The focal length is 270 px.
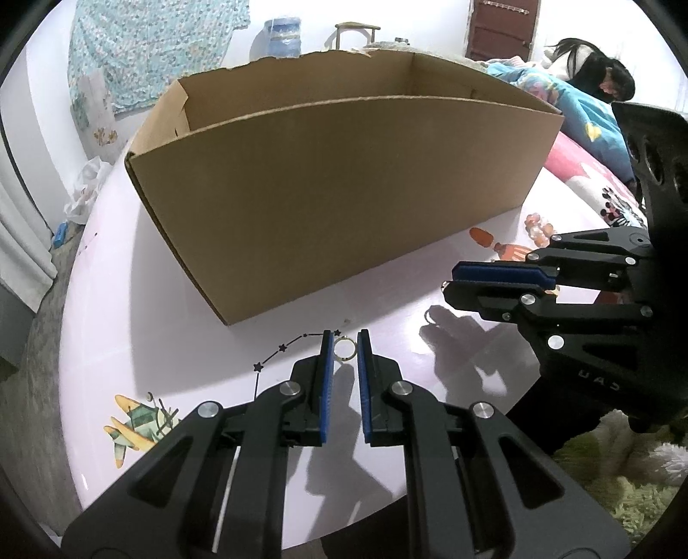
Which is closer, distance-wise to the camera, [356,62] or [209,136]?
[209,136]

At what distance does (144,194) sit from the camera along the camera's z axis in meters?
0.07

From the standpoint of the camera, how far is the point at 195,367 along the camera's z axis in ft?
0.42

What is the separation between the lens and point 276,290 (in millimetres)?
141

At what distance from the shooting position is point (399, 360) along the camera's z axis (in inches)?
5.38

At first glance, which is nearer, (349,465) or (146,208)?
(146,208)

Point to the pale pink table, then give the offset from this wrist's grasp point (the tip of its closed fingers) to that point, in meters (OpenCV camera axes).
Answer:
(142, 301), offset (-0.146, -0.015, 0.018)

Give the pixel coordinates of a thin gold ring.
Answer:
(345,348)

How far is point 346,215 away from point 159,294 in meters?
0.14

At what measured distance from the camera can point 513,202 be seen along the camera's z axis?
0.692 ft

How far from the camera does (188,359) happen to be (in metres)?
0.13

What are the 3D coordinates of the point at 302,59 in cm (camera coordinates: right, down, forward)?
(-4.6, -22.8, 21.1)

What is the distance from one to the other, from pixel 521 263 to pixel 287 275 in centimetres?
12.6

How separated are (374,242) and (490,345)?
9.6 cm

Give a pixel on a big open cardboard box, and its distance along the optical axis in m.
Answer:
(344, 185), 0.105 m

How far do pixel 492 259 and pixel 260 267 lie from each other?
0.17 m

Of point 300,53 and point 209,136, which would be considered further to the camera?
point 300,53

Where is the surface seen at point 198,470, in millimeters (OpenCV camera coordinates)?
(-34, 46, 41)

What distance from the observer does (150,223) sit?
0.20 meters

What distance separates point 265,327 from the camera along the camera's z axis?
0.14 metres
